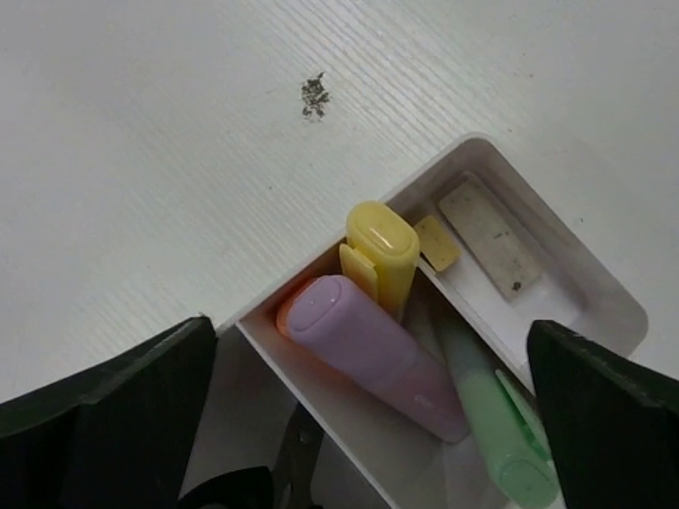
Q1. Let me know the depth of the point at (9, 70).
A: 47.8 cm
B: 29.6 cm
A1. B

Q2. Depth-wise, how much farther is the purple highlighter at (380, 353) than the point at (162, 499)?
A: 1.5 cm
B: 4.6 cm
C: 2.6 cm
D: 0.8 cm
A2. B

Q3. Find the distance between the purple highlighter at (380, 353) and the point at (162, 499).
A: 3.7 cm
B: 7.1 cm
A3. B

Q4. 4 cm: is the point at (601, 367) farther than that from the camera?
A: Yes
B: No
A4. A

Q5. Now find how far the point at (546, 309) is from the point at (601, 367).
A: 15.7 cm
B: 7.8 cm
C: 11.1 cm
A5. A

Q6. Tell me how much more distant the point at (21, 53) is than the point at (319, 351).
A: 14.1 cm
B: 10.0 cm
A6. A

